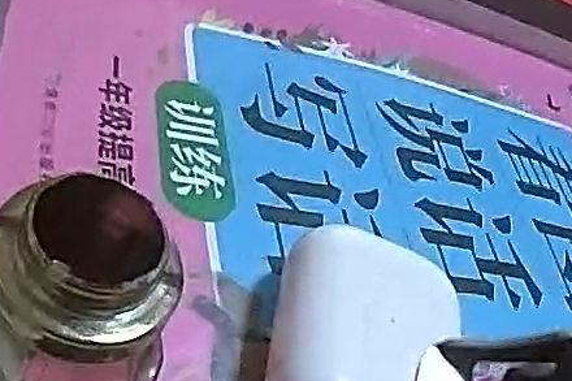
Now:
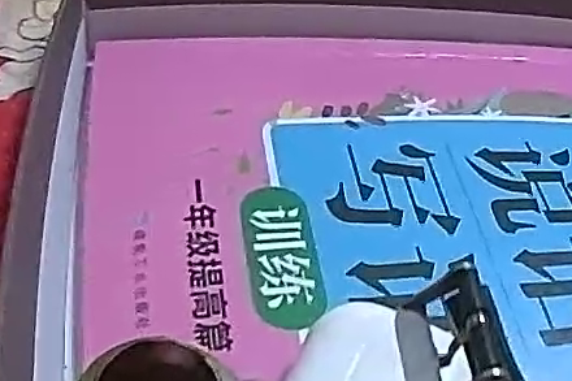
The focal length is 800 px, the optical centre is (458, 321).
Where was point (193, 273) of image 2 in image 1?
[102, 143]
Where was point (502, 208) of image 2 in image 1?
[406, 156]
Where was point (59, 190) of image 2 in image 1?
out of view
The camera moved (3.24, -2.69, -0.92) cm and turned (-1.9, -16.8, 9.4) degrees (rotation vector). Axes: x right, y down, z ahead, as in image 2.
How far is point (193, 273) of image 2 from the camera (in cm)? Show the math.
In image 1: (102, 143)
Lens distortion: too large to triangulate
Depth by eye ≈ 20.7 cm
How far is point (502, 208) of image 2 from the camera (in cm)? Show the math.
In image 1: (406, 156)
Lens distortion: small
Without the rotation = (406, 156) rotated by (1.9, 16.8, -9.4) degrees = (614, 116)
Shift in x = 614 - 502 = 112 px
Pixels from centre = 614 - 458 = 156 px
Depth = (focal length * move right - pixels from centre * move ahead) / shift = (800 * 3.24 - 156 * (-0.92)) / 112 = (2592 - (-143.52)) / 112 = 2735.52 / 112 = 24.4 cm
